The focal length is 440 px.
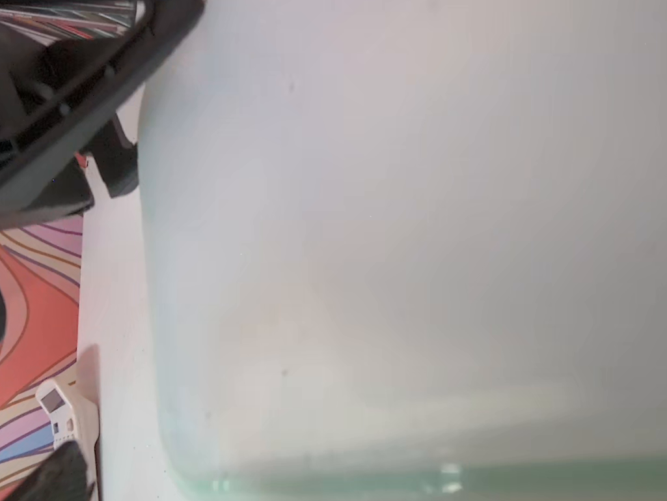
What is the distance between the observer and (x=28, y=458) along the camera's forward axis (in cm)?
54.6

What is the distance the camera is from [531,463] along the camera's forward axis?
133mm

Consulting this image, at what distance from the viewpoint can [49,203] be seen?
5.62 inches

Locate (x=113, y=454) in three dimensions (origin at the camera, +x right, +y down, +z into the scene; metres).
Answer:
(-0.208, 0.178, 0.404)

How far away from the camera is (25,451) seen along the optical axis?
0.543m

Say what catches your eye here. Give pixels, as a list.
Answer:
- frosted box (521, 197)

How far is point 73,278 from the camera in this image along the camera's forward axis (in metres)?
0.586

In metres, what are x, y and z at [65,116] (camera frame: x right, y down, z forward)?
(-0.077, -0.036, 0.115)

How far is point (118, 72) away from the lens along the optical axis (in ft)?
0.393

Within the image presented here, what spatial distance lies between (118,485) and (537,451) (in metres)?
0.392

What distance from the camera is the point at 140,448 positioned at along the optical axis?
1.164 feet

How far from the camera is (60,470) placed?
3.25 inches
